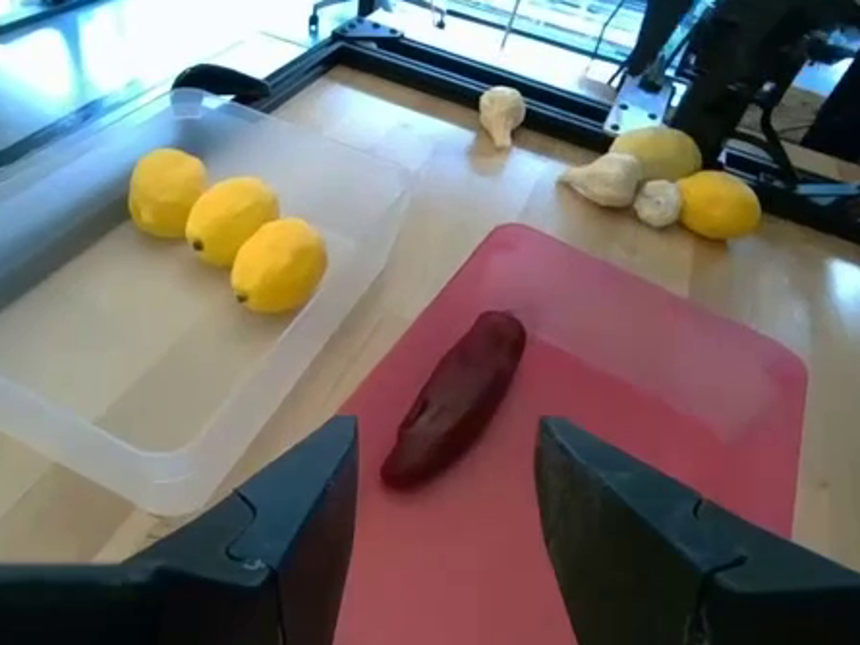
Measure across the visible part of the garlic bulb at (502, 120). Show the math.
Real span ~ 5.6 cm
Edges: (502, 87), (502, 147)
Span in the image = 147 - 87 = 60 px
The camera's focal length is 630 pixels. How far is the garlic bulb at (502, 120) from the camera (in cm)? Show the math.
Distance = focal length * real span / span in the image = 630 * 5.6 / 60 = 58.8 cm
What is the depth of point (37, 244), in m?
0.37
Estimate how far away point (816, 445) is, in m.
0.38
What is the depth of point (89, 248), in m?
0.40
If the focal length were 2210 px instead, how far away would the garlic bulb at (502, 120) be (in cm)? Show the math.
Distance = focal length * real span / span in the image = 2210 * 5.6 / 60 = 206.3 cm
